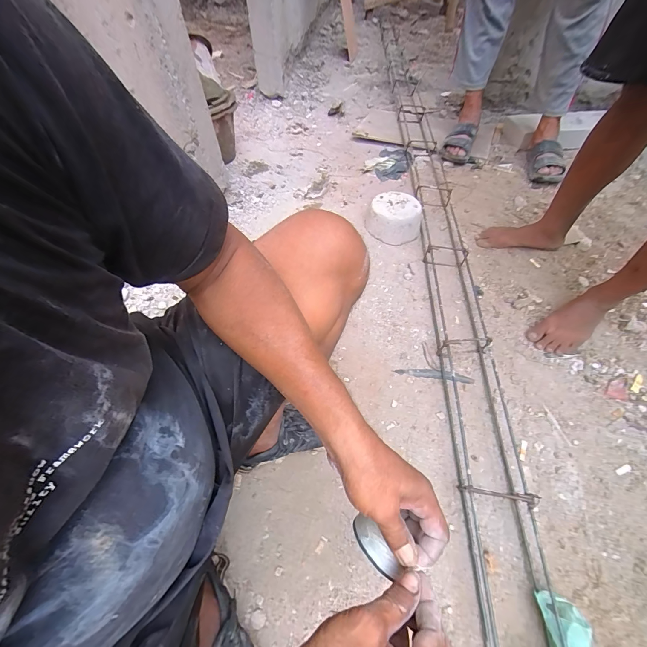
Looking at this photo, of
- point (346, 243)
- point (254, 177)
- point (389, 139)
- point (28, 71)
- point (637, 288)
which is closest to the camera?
point (28, 71)

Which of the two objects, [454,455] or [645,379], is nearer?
[454,455]

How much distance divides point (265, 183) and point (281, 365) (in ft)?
3.674

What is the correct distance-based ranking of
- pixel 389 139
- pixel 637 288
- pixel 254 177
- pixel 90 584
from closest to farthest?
pixel 90 584, pixel 637 288, pixel 254 177, pixel 389 139

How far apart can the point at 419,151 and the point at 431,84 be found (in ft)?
2.586

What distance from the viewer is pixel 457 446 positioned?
657 millimetres

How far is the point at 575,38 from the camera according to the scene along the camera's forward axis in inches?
42.08

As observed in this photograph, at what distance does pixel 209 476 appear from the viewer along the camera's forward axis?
0.331 m

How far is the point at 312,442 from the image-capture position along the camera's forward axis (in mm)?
629

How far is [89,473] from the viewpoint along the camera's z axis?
203 millimetres

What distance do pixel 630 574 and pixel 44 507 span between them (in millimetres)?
838

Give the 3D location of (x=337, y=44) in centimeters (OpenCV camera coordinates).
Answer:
(9.2, -180.1, 202.2)

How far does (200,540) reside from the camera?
13.06 inches

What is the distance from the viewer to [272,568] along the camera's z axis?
563 mm

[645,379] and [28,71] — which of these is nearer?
[28,71]

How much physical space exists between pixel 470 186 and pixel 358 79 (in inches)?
44.23

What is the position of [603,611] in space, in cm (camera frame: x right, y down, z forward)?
(45.8, 47.1, 51.1)

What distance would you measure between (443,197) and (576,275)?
472mm

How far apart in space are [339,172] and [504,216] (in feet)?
2.138

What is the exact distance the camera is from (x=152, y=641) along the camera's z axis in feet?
0.941

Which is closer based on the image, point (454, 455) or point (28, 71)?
point (28, 71)

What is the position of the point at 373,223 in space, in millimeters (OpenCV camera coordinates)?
(159, -318, 990)

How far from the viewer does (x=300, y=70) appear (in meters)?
1.759
